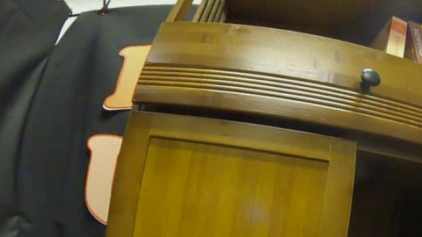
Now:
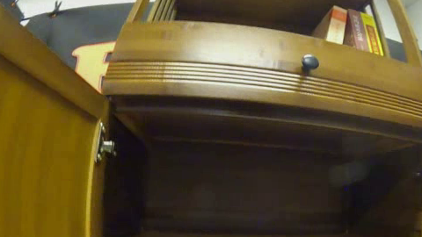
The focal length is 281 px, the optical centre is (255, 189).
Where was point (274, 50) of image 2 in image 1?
[329, 61]
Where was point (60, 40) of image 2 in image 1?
[107, 39]
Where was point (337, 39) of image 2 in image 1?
[397, 52]
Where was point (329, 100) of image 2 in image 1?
[388, 123]
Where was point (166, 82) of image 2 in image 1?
[205, 91]
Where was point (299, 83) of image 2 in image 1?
[356, 102]
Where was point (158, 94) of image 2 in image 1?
[196, 104]
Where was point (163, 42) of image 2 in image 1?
[204, 46]
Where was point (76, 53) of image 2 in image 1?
[123, 53]
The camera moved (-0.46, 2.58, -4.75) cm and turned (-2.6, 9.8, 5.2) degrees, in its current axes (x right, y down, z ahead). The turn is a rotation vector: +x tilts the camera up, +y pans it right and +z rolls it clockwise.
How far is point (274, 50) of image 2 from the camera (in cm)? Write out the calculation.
Match in image 1: (329, 61)
Lens distortion: too large to triangulate
Depth by eye ≈ 37.2 cm
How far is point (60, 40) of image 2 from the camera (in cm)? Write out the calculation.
Match in image 1: (107, 39)
Lens distortion: too large to triangulate
Depth by eye ≈ 76.5 cm
